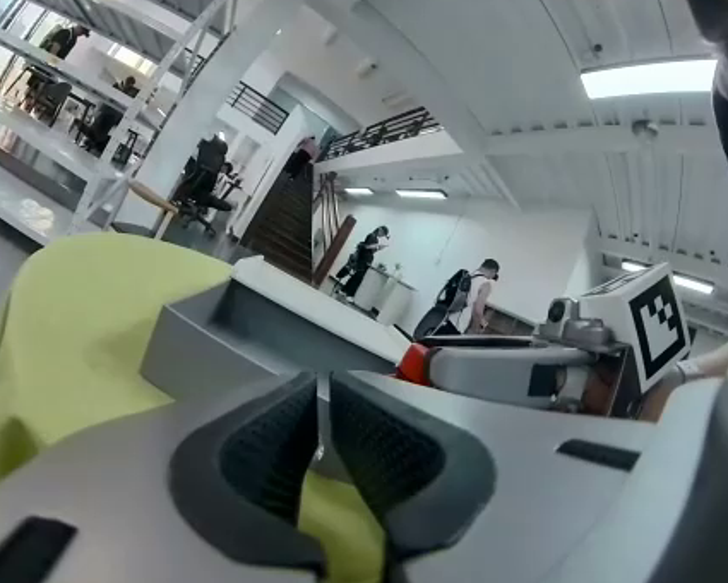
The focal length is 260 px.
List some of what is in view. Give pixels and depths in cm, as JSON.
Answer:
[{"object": "box", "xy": [233, 323], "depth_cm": 26.7}]

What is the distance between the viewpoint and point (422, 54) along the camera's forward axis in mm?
1782

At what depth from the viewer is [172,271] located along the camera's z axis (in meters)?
0.321

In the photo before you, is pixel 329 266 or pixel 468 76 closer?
pixel 468 76

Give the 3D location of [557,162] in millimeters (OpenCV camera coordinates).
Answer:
(2131, -1276, 2298)

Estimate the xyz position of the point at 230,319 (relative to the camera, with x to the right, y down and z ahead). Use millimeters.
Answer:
(-146, 35, 265)

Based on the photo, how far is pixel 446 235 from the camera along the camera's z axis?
4.183 metres

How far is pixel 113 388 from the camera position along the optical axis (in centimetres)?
11.3

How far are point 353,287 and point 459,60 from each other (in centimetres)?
364.5

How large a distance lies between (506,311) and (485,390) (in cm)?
334.9

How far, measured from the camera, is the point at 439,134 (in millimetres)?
3056

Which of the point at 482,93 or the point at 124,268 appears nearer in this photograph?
the point at 124,268

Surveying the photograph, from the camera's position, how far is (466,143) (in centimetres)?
246.6

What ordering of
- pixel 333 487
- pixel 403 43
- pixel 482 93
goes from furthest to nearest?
1. pixel 482 93
2. pixel 403 43
3. pixel 333 487

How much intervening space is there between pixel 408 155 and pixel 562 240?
2.343 meters

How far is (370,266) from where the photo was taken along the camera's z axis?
457.9 centimetres

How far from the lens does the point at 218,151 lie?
2436 millimetres

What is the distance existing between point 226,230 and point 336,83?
17.317ft
